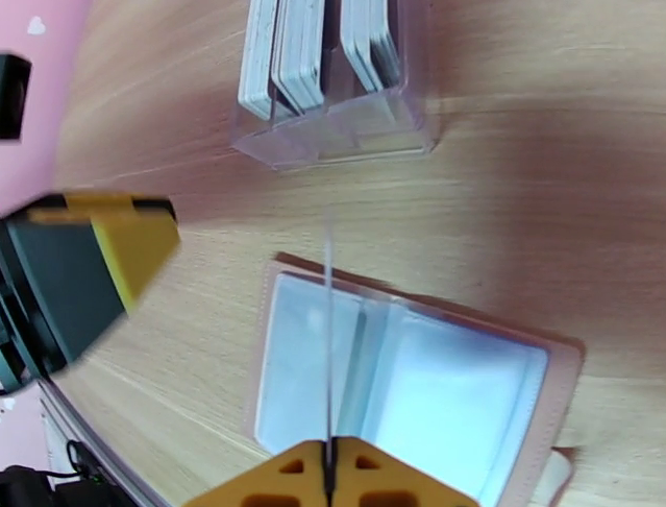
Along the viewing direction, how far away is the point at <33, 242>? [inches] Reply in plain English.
Relative to the camera, the point at <33, 242> sits at a depth of 5.0 in.

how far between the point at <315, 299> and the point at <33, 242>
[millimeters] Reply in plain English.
A straight line from the point at <315, 299> to the point at <33, 242> would be 127 mm long.

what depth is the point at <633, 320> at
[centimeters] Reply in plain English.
The depth of the point at <633, 320> is 12.5 cm.

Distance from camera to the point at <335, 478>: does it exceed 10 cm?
no

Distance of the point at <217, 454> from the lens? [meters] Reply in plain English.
Looking through the camera, the point at <217, 454> is about 0.263 m away.

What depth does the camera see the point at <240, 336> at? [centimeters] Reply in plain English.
The point at <240, 336> is at a depth of 24.8 cm.

